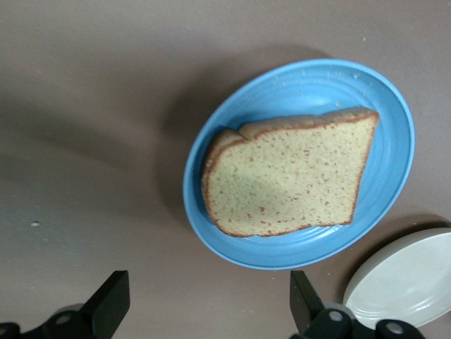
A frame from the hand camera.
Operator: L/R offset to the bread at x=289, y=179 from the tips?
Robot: right by 6.1 centimeters
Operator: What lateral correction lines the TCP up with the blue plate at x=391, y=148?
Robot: right by 15.5 centimeters
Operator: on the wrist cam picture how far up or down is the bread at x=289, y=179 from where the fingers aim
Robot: up by 5.1 centimeters
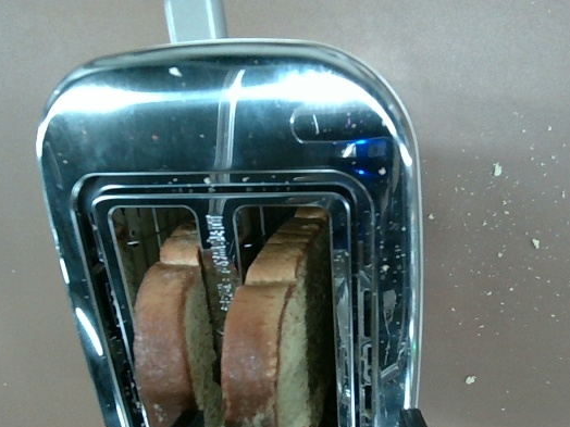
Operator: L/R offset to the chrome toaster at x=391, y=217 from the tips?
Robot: right by 3.2 centimeters
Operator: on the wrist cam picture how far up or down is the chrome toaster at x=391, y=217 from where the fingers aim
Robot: up by 8.0 centimeters
